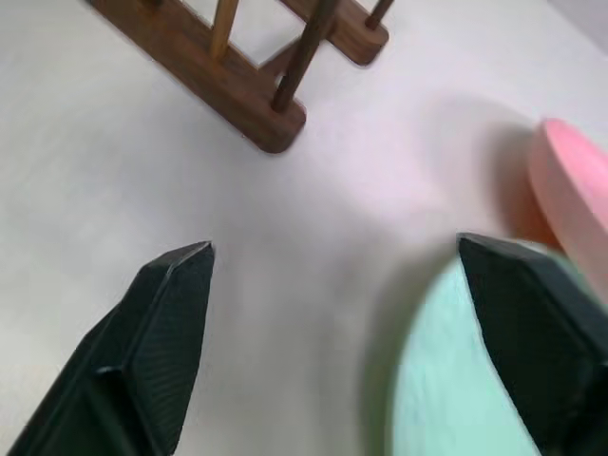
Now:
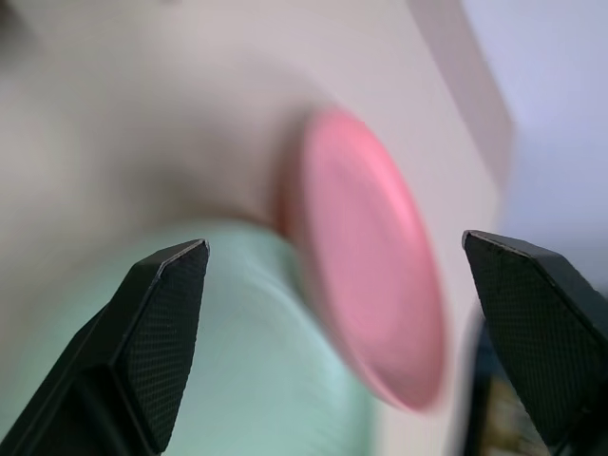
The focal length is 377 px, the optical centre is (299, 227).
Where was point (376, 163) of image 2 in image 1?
[591, 151]
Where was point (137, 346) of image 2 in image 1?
on the gripper
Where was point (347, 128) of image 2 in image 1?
[554, 124]
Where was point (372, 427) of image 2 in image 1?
out of view
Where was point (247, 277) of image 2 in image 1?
hidden
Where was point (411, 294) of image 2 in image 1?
out of view
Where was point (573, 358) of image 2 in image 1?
on the gripper
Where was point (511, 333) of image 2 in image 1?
on the gripper
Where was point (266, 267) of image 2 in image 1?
hidden
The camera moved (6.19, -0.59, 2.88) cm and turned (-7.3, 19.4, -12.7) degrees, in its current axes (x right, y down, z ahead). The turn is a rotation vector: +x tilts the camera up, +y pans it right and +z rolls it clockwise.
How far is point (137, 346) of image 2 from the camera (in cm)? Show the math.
Match in image 1: it moves with the camera, so can't triangulate
Estimated depth: about 6.2 cm
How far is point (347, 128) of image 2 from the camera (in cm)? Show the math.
Match in image 1: (554, 124)
Lens distortion: small
With the camera's turn undone = (554, 124) rotated by (7.3, -19.4, 12.7) degrees = (422, 130)
Shift in x = 422 - 347 = 75 px
Pixels from centre = 422 - 299 = 123 px
Depth = (focal length * move right - pixels from centre * move ahead) / shift = (377 * 6.19 - 123 * 2.88) / 75 = (2333.63 - 354.24) / 75 = 1979.39 / 75 = 26.4 cm
